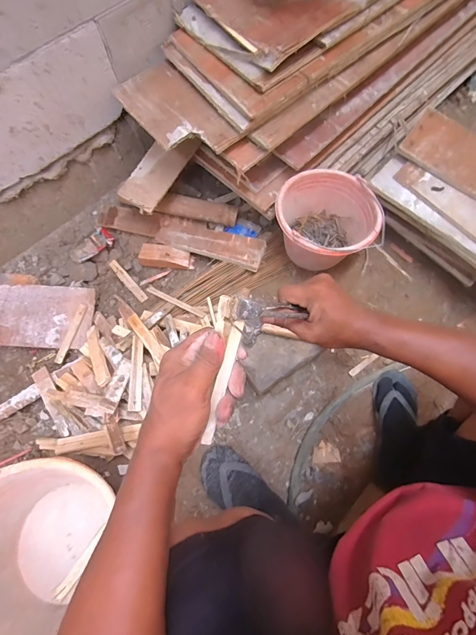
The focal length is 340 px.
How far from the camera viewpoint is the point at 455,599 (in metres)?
0.263

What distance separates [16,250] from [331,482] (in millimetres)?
1023

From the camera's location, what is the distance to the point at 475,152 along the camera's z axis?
868 mm

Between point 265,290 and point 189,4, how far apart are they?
706 millimetres

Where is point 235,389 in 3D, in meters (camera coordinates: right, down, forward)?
(-0.003, 0.066, 0.307)

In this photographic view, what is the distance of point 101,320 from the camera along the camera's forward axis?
865 mm

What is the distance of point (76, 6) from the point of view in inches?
26.40

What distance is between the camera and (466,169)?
852 millimetres

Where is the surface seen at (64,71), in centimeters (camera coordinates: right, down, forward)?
(-37.9, -53.6, 73.3)

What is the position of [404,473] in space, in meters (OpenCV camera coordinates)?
(0.381, 0.359, 0.771)

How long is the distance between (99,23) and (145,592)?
974 mm

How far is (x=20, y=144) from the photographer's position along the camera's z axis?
768 mm

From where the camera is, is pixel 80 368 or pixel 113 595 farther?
pixel 80 368

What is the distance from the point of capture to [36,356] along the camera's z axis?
0.876m

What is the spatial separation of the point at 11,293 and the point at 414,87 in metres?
1.315

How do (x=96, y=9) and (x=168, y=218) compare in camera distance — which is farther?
(x=168, y=218)

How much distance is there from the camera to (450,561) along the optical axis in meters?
0.308

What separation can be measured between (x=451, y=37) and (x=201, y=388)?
55.09 inches

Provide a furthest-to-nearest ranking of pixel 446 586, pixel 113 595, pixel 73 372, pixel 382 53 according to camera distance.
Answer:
pixel 382 53
pixel 73 372
pixel 446 586
pixel 113 595

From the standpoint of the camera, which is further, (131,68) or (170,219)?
(170,219)

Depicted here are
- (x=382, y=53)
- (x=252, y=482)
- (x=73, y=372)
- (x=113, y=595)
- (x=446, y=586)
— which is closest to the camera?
(x=113, y=595)

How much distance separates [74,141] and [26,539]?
91.1cm

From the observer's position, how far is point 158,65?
826mm
